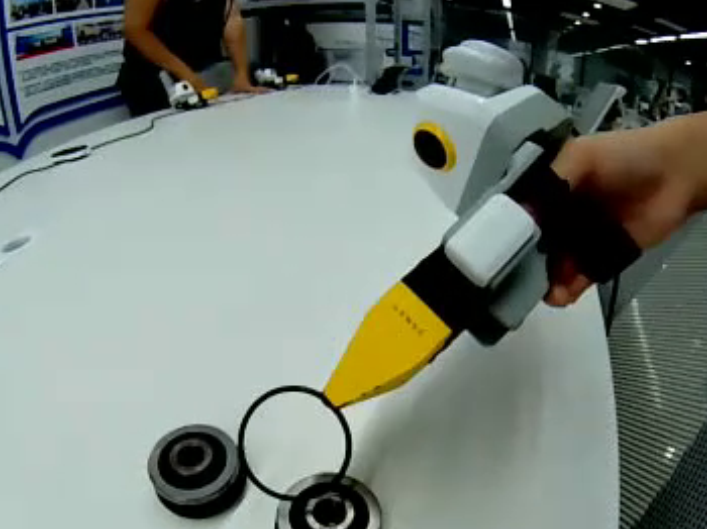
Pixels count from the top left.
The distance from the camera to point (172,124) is 98.7 cm.
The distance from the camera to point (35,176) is 68.3 cm.
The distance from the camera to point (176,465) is 15.5 cm.
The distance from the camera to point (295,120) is 94.4 cm.
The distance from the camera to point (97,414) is 19.8 cm.
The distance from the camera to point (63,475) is 15.9 cm.
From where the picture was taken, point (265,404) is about 21.6 cm away.
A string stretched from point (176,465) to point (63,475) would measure 7.4 cm.
